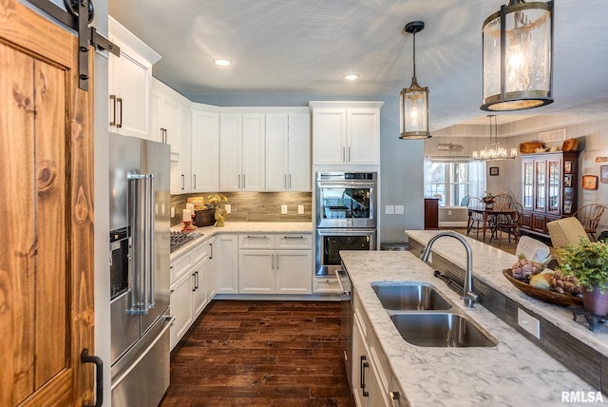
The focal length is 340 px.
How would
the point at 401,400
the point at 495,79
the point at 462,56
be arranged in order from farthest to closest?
the point at 462,56
the point at 495,79
the point at 401,400

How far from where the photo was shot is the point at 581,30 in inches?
106

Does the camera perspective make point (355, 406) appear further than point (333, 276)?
No

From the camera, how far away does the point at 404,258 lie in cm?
285

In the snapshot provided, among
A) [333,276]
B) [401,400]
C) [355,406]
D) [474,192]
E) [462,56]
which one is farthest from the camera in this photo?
[474,192]

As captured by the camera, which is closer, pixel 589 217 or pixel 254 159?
pixel 254 159

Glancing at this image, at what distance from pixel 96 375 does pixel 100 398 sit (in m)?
0.07

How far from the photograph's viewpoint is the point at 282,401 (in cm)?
235

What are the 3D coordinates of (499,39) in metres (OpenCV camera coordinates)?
(0.78, -0.65, 1.34)

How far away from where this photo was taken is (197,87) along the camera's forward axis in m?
4.21

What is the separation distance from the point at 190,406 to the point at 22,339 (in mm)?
1833

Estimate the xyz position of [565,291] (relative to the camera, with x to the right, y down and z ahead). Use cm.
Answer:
(99, 33, 127)

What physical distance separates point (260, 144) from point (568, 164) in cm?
701

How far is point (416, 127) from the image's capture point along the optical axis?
2559 millimetres

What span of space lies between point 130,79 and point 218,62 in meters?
1.25

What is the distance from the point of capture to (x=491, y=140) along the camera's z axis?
33.2 feet

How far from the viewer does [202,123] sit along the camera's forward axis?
428cm

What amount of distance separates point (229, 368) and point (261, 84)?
3.08 m

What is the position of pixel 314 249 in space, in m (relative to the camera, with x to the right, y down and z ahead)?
(0.13, 0.57, 4.16)

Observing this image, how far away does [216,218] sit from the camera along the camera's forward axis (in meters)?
4.39

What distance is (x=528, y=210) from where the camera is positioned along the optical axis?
27.8 ft

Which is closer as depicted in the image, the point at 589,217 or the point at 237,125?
the point at 237,125

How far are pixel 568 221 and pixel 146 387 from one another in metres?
4.84
